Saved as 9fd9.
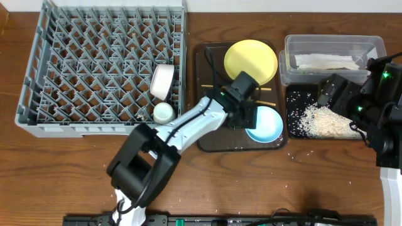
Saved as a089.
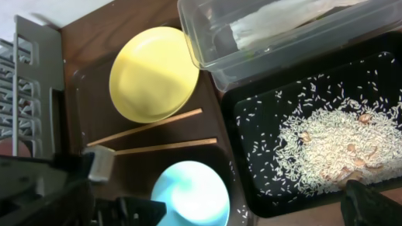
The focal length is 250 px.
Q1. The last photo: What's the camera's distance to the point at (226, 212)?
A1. roughly 36cm

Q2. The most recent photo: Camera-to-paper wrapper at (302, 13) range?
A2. roughly 39cm

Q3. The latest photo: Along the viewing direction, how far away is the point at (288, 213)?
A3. roughly 33cm

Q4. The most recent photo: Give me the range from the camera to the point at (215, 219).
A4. roughly 37cm

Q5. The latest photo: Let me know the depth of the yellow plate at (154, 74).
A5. roughly 48cm

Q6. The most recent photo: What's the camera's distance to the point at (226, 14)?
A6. roughly 42cm

